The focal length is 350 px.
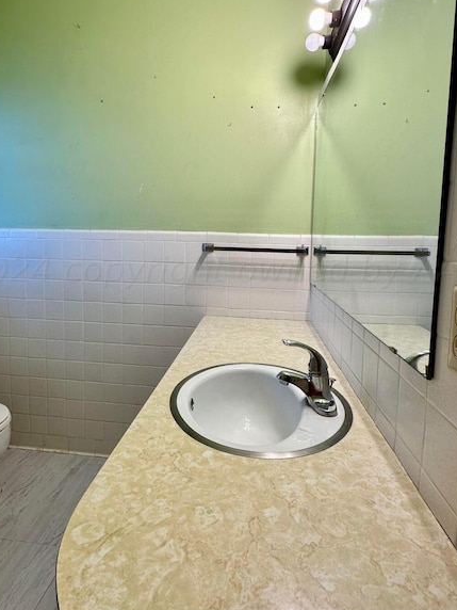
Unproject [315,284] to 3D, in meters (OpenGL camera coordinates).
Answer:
(0.38, 0.11, -1.58)

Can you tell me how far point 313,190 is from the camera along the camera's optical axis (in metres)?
1.61

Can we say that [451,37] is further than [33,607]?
No

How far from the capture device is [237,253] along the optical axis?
1.68 meters

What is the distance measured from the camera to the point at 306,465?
25.7 inches

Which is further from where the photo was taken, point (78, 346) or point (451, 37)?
point (78, 346)

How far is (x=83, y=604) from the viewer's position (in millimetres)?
393

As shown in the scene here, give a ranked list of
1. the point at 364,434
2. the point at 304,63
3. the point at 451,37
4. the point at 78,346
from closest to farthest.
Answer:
1. the point at 451,37
2. the point at 364,434
3. the point at 304,63
4. the point at 78,346

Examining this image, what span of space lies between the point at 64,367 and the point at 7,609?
93 cm

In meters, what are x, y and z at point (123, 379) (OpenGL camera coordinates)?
(-0.55, -0.36, -1.80)

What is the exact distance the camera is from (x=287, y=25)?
1.47m

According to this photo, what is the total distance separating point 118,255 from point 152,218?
0.26 meters

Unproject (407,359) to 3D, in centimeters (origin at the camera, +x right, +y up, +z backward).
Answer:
(30, -9, -61)

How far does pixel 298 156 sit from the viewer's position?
5.25ft

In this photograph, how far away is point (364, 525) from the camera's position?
52 centimetres

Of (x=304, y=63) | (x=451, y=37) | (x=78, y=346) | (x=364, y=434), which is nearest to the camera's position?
(x=451, y=37)

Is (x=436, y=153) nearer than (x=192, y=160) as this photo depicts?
Yes

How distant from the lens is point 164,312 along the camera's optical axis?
5.69 feet

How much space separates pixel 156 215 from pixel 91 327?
668 millimetres

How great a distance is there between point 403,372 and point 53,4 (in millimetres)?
2170

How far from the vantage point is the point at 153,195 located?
165cm

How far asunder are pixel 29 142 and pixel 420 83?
1.77 m

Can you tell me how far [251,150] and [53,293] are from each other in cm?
123
